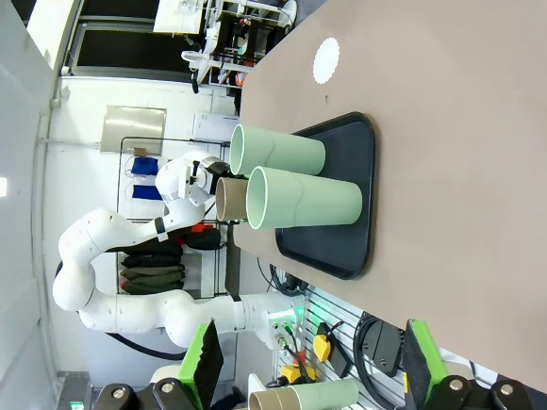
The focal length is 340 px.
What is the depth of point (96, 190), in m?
3.65
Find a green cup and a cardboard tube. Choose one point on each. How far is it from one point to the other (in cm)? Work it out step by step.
Green cup: at (284, 198), depth: about 44.1 cm
Cardboard tube: at (231, 190), depth: about 62.0 cm
Gap across the image: about 11.4 cm
Depth gap = 62.0 - 44.1 = 17.9 cm
Straight-line distance = sqrt(gap across the image^2 + depth gap^2) = sqrt(11.4^2 + 17.9^2) = 21.2 cm
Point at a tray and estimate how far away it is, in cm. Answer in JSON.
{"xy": [336, 250], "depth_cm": 57.5}
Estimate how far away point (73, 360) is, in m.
3.66
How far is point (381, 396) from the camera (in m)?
0.67
